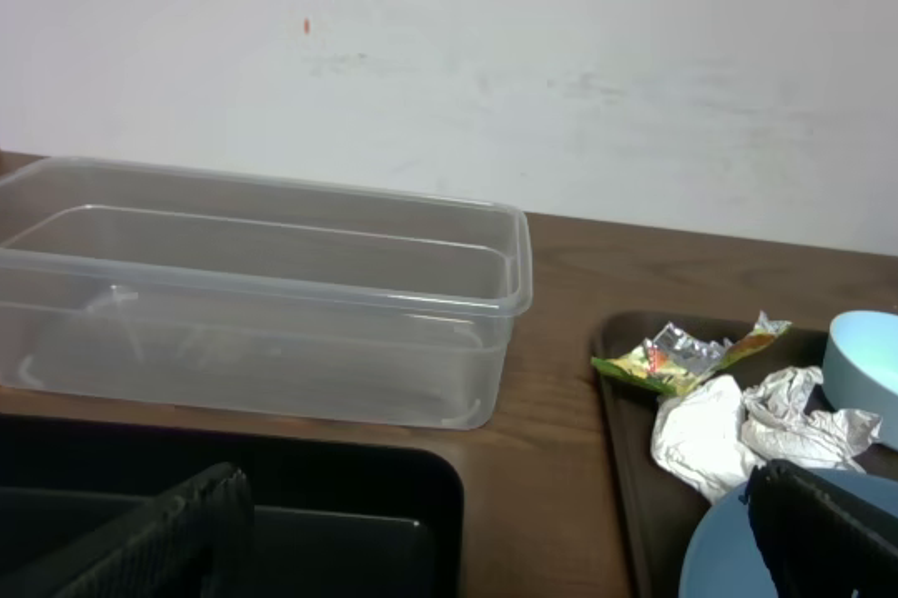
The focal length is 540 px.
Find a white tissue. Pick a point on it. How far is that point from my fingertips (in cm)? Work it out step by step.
Where the fingertips would meet: at (491, 491), depth ~ 9.5 cm
White tissue: at (710, 447), depth ~ 30.5 cm
Ahead = object depth - fingertip depth = 30.5 - 9.5 = 21.0 cm
Right of the fingertips ~ 12.2 cm
Down from the fingertips ~ 5.0 cm
Distance = sqrt(ahead**2 + right**2 + down**2) = sqrt(21.0**2 + 12.2**2 + 5.0**2) = 24.8 cm
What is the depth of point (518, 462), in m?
0.31
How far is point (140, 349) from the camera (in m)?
0.29
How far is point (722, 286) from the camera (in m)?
0.52
